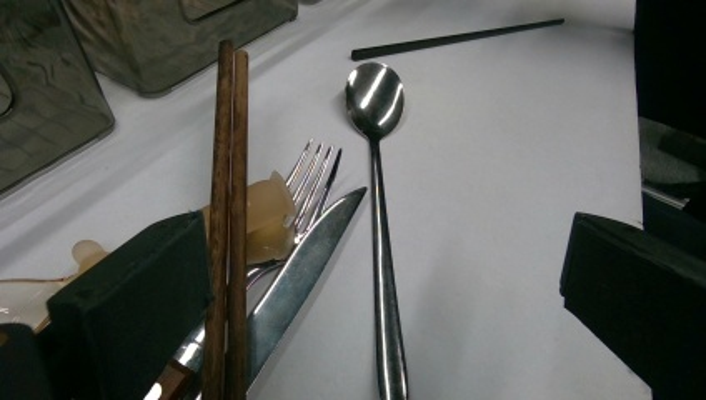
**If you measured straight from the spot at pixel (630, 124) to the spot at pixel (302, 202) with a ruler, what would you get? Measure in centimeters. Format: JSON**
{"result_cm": 23.9}

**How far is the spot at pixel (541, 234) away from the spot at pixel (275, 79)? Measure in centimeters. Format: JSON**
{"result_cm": 18.0}

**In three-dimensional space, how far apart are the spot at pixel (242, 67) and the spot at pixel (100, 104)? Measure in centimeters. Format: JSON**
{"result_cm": 7.1}

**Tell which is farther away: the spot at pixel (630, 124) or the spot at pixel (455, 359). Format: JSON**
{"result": "spot at pixel (630, 124)"}

